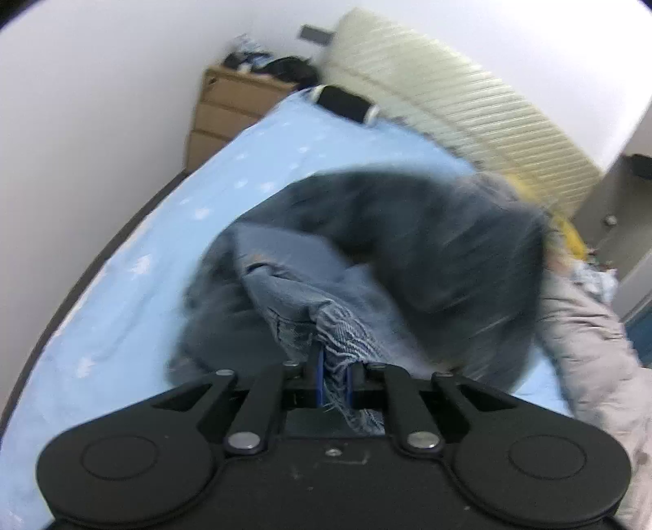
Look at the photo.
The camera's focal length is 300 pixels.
The distance between the lens and pixel (274, 131) is 0.74 metres.
The distance between the lens and pixel (347, 144) is 0.85 metres.
The distance between the lens and pixel (264, 96) is 1.12 metres.
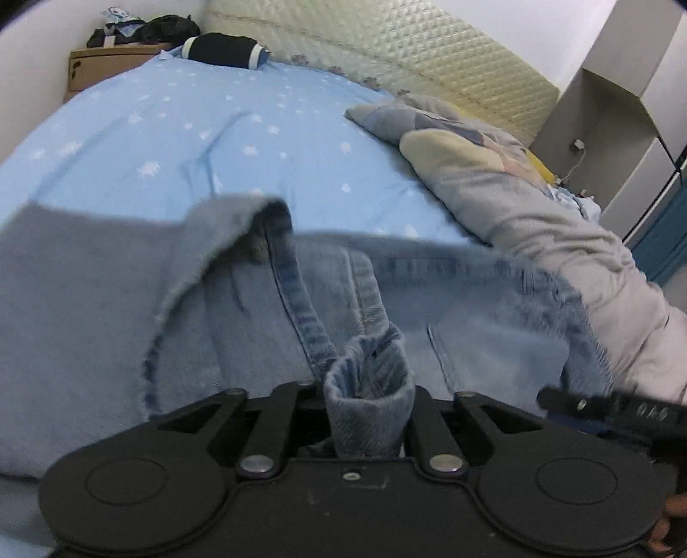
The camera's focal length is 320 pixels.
The distance between the lens and pixel (245, 26) is 0.92 metres.
The distance between the lens and pixel (557, 143) is 1.44 metres.
The distance between the lens and pixel (624, 225) is 1.35 metres.
